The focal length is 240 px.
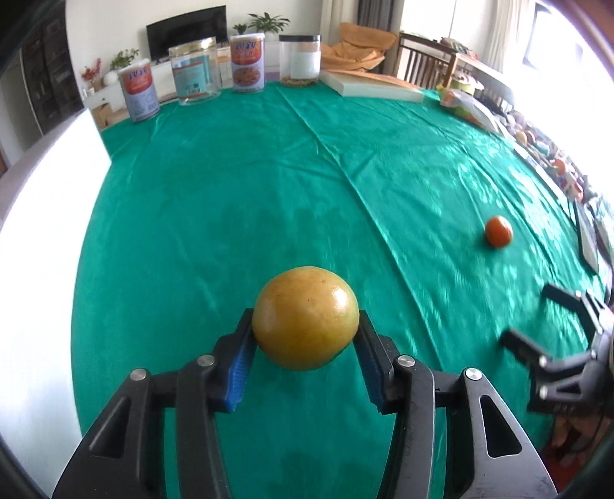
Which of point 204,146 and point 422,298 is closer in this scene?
point 422,298

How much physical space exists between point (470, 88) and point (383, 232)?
216.3 cm

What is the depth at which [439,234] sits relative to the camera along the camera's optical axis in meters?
0.189

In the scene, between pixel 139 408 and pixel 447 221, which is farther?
pixel 447 221

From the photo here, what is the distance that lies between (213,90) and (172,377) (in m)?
0.466

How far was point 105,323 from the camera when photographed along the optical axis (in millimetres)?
128

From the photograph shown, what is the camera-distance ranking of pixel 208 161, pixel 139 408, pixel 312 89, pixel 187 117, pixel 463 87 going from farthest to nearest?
pixel 463 87 → pixel 312 89 → pixel 187 117 → pixel 208 161 → pixel 139 408

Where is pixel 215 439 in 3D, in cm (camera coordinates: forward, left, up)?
(4.3, 2.3, -4.7)

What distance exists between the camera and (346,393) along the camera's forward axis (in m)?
0.119

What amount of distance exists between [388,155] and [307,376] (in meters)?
0.249

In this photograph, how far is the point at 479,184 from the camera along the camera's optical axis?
0.244m

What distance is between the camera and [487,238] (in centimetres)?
18.8

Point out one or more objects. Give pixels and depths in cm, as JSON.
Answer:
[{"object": "round yellow fruit", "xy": [306, 318], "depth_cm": 8.3}]

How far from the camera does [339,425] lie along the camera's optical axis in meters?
0.109

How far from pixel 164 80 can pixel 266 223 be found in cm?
278.4

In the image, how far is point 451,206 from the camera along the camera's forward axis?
0.212m

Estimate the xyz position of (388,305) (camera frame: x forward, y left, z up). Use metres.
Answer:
(0.151, -0.057, -0.035)

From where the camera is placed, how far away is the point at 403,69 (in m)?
1.627
